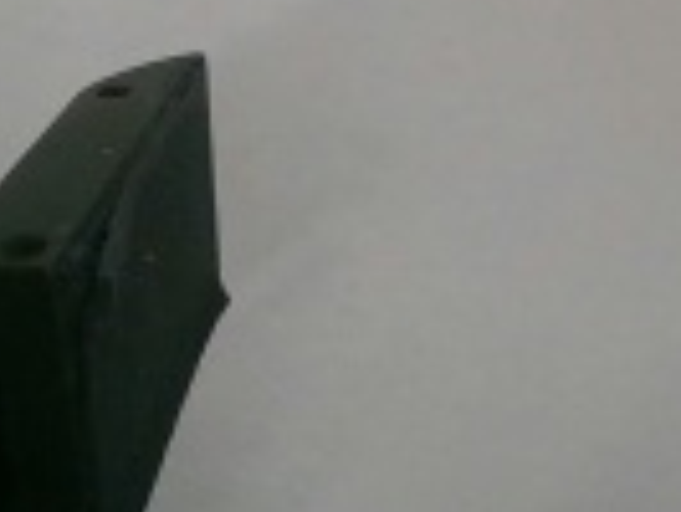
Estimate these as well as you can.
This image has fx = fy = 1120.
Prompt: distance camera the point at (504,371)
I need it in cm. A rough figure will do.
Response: 18

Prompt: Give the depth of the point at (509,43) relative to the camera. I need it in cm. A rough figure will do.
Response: 20

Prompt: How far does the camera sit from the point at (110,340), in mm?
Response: 79

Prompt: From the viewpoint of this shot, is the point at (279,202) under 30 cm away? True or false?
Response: True

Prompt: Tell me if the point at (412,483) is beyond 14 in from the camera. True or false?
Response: False

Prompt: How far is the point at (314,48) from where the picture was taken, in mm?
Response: 183

